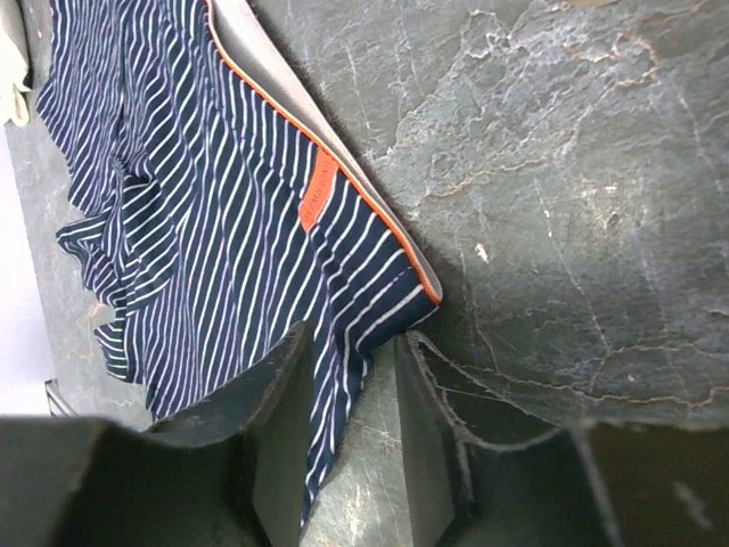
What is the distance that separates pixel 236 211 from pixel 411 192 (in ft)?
0.30

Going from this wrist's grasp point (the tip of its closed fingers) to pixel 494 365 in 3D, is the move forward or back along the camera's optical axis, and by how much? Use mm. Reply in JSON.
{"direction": "back", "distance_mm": 18}

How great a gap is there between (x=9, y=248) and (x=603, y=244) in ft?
2.42

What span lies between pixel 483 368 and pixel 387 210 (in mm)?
53

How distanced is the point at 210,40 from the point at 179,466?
188mm

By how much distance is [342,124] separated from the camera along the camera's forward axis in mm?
156

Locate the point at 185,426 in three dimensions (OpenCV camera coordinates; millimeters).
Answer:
(-26, 22, 72)

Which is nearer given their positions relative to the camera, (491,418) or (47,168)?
(491,418)

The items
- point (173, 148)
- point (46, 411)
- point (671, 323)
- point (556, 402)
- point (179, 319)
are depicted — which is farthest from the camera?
point (46, 411)

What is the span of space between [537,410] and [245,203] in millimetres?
134

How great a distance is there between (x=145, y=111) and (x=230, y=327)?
120mm

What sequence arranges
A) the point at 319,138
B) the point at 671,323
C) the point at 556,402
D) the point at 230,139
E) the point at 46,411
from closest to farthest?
the point at 671,323 < the point at 556,402 < the point at 319,138 < the point at 230,139 < the point at 46,411

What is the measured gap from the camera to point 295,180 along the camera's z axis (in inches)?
6.75

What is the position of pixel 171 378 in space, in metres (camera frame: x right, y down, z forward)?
(-0.116, 0.063, 0.293)

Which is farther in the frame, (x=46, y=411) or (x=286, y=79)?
(x=46, y=411)

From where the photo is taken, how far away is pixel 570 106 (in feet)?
0.35

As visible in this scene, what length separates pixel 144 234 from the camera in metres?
0.27

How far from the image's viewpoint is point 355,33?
146 mm

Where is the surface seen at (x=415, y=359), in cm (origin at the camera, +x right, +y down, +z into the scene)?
(1.1, 1.9, 10.9)

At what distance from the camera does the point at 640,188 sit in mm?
98

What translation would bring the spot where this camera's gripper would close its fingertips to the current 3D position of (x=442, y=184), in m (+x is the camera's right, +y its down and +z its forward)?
(0.024, -0.041, -0.016)

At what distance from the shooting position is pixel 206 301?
0.24 metres

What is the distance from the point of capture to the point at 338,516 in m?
0.20

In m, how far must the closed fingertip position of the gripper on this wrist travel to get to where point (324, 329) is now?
0.03

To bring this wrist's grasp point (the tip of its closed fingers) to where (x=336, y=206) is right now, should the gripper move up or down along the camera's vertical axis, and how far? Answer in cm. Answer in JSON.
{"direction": "up", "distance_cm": 3.9}

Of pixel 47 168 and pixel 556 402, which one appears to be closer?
pixel 556 402

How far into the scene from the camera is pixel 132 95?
0.26 m
